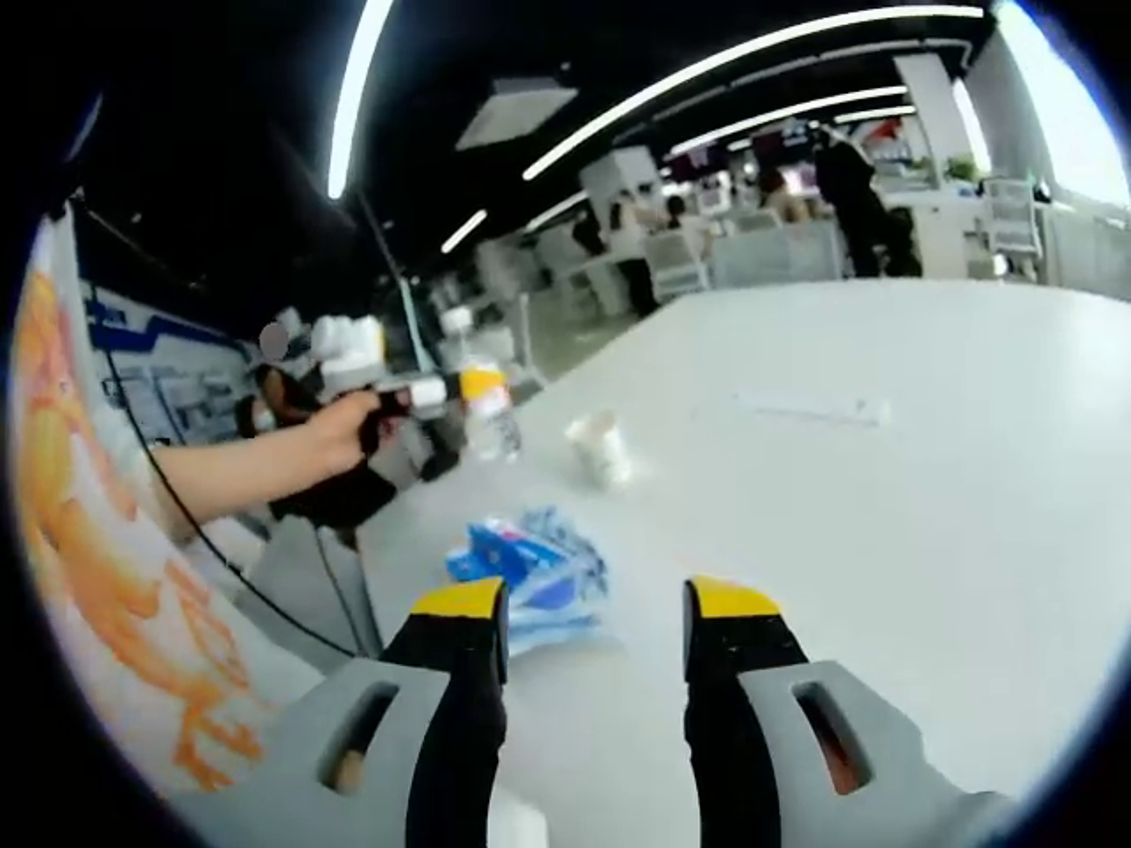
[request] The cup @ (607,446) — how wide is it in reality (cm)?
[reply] 5.8 cm
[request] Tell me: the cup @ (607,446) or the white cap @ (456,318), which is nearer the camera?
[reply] The white cap is nearer the lens.
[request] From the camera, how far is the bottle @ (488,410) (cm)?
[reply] About 35.9 cm from the camera.
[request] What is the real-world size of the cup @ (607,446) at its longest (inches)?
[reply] It's about 3.8 in long.
